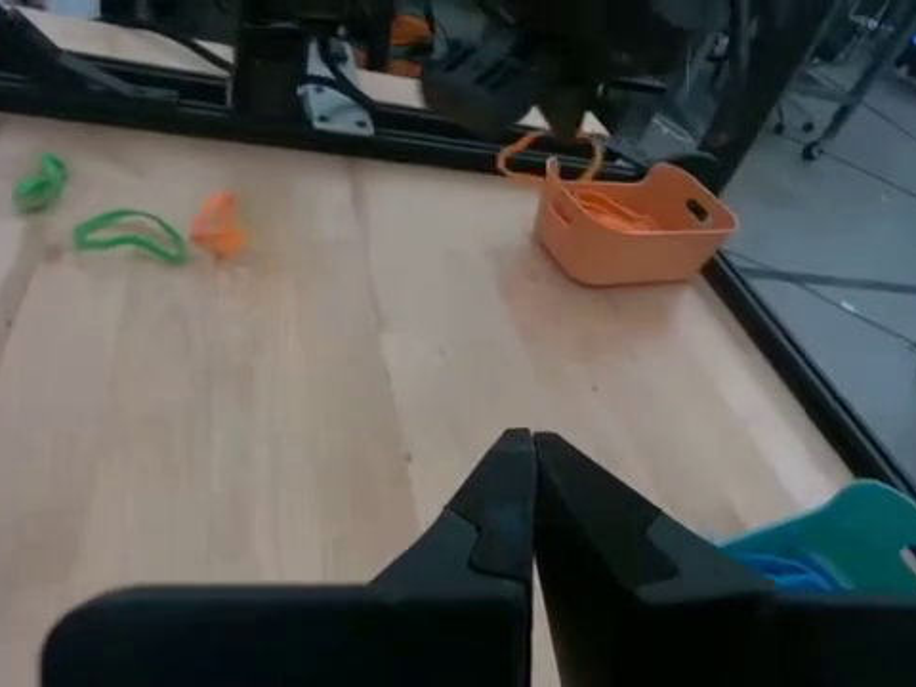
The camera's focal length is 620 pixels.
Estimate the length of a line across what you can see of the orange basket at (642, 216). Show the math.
Real size ≈ 15.4 cm
Edges: (537, 220), (733, 230)
Size in the image = sqrt((733 - 537)^2 + (230 - 220)^2) = 196 px
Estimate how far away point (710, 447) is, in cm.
38.7
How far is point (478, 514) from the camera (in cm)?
7.2
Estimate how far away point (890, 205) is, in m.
3.551
